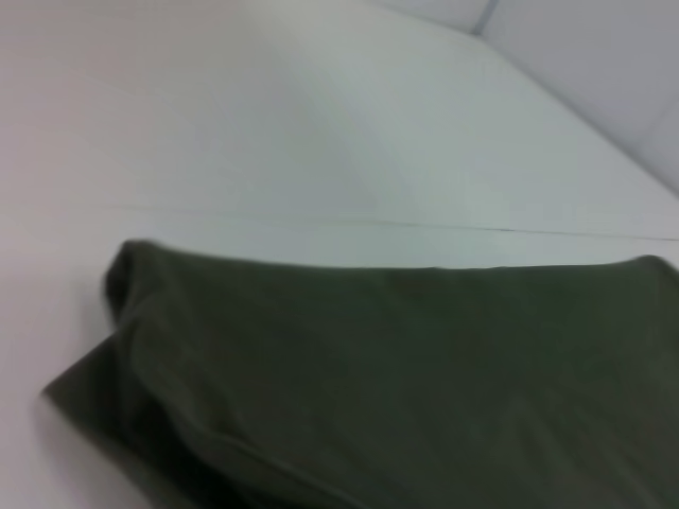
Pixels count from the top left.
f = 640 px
the spot at x=101, y=255 distance from viewpoint (millimeters) = 326
closer: the spot at x=37, y=317 or the spot at x=392, y=262 = spot at x=37, y=317
the spot at x=385, y=256 z distance from camera (millimeters) = 443
camera-to-spot at x=233, y=120 distance (millimeters) = 510
lens-to-spot at x=495, y=117 distance (millimeters) = 827
the spot at x=368, y=152 camera distance (millimeters) = 575
